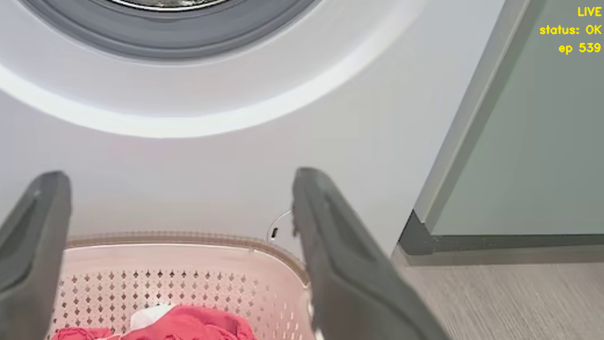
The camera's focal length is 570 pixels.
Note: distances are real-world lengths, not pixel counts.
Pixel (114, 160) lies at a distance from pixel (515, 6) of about 42cm.
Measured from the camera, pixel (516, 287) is 85cm away.
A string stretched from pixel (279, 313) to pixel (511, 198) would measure 32cm.
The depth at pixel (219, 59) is 54cm.
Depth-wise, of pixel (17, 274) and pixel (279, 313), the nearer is pixel (17, 274).
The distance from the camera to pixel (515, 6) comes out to 57cm.
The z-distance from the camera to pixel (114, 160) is 58cm.
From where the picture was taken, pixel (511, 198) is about 74cm away.
